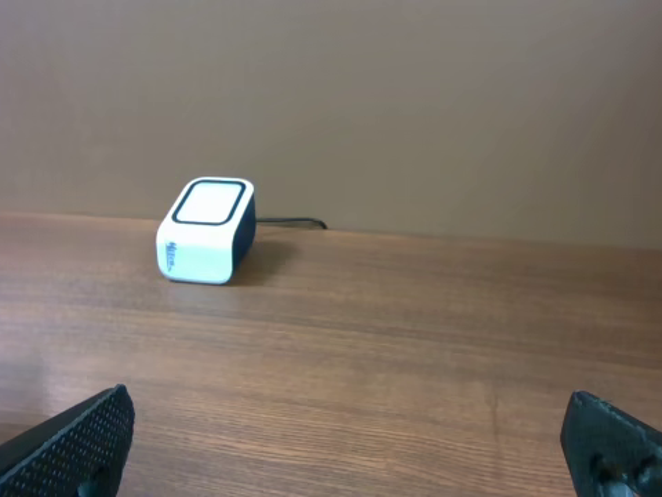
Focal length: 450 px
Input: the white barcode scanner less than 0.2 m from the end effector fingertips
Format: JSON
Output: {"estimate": false}
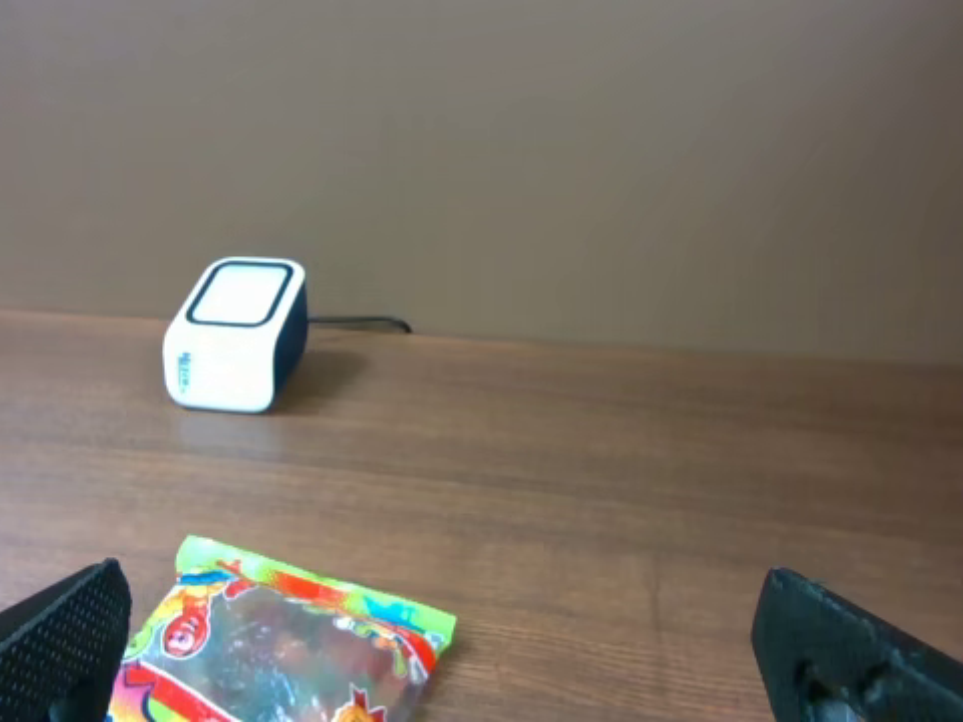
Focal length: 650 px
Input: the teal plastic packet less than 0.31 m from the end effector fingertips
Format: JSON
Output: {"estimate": true}
